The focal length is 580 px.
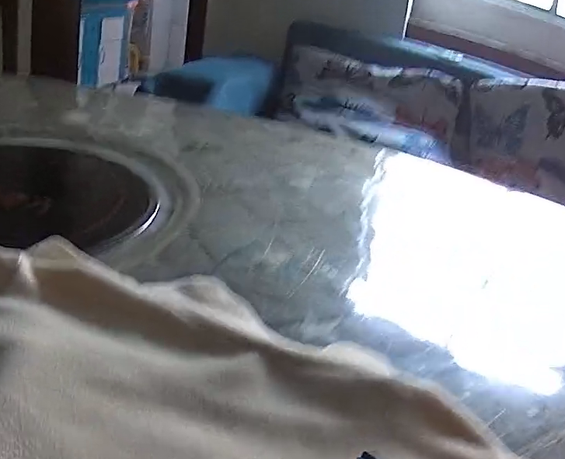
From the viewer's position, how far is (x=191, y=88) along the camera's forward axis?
4.664 ft

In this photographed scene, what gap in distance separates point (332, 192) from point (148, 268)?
198mm

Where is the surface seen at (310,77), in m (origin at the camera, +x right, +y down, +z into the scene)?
(0.104, -0.500, 1.861)

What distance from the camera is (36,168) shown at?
41.0cm

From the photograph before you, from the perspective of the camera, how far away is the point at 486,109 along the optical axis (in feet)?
5.885

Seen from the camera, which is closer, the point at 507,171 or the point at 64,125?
the point at 64,125

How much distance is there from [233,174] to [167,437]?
30.9 centimetres

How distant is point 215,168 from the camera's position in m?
0.456

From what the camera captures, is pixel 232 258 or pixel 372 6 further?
pixel 372 6

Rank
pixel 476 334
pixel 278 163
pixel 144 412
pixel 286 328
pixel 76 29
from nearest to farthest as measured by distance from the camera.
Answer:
pixel 144 412, pixel 286 328, pixel 476 334, pixel 278 163, pixel 76 29

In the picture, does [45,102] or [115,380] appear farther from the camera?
[45,102]

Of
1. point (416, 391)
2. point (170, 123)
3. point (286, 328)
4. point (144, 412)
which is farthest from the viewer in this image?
point (170, 123)

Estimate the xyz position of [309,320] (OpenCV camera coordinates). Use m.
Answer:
(0.013, 0.043, 0.274)

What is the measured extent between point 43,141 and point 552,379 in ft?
1.400

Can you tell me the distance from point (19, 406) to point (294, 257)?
20.2 centimetres

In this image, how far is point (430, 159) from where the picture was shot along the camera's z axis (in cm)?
168.4

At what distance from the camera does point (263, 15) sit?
6.767 ft

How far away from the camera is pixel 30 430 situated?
0.146 m

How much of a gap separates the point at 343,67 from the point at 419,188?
142.9 cm

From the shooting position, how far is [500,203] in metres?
0.528

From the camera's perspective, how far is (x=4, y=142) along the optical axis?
45.7cm

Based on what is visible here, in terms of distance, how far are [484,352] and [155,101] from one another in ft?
1.578

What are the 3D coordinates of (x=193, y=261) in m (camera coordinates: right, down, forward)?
(-0.047, 0.017, 0.307)
